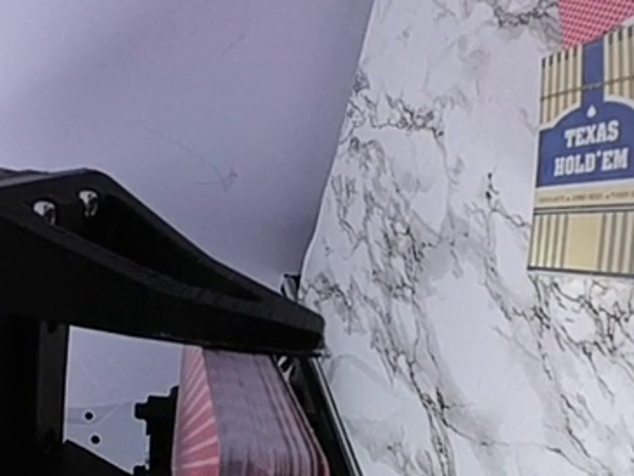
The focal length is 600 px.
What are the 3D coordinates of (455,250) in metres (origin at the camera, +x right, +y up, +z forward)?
(0.076, -0.006, 0.326)

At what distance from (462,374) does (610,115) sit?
157 millimetres

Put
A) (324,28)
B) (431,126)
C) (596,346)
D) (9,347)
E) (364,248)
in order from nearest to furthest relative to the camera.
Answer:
1. (9,347)
2. (596,346)
3. (431,126)
4. (364,248)
5. (324,28)

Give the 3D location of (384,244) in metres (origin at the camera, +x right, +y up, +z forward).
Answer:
(0.047, -0.005, 0.416)

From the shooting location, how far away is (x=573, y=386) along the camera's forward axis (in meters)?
0.220

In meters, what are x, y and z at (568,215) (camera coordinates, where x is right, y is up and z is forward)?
(0.094, 0.010, 0.212)

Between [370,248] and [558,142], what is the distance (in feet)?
0.757

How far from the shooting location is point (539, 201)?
23.0 centimetres

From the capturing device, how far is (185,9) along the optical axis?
497 millimetres

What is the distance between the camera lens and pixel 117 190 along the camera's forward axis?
0.481 ft

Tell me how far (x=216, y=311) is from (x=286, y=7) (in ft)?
1.505

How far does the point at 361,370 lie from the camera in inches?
16.68

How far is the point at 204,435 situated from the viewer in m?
0.095

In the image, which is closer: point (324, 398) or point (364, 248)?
point (364, 248)

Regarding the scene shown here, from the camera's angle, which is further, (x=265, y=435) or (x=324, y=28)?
(x=324, y=28)

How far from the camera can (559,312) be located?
0.777 feet

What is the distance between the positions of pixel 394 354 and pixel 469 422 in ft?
0.320

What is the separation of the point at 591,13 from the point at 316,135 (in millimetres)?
365

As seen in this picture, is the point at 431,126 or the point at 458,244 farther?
the point at 431,126

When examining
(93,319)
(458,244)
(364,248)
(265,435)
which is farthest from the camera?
(364,248)

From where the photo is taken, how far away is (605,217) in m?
0.192

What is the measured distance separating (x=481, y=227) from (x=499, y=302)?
1.69 inches

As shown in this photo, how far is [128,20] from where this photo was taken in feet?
1.608
